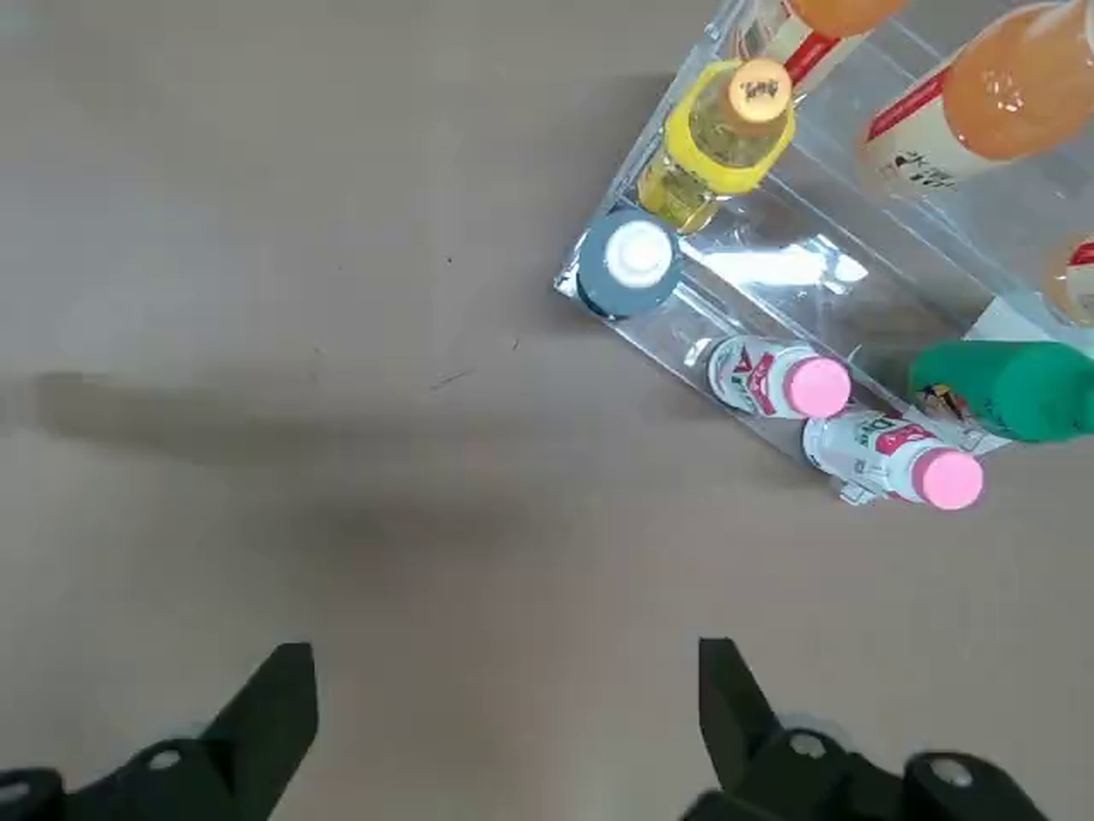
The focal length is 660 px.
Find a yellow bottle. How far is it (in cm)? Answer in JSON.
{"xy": [730, 127], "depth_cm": 31.8}
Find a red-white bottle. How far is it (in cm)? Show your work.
Location: (1012, 94)
Edge pixels: (962, 49), (1004, 161)
Size in the image = sqrt((1004 - 962)^2 + (161 - 49)^2) = 120 px
Real size ≈ 5.6 cm
Depth = focal length * real size / size in the image = 660 * 5.6 / 120 = 30.8 cm
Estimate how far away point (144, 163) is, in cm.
61.4
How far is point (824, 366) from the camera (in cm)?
42.7
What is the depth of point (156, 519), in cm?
65.6
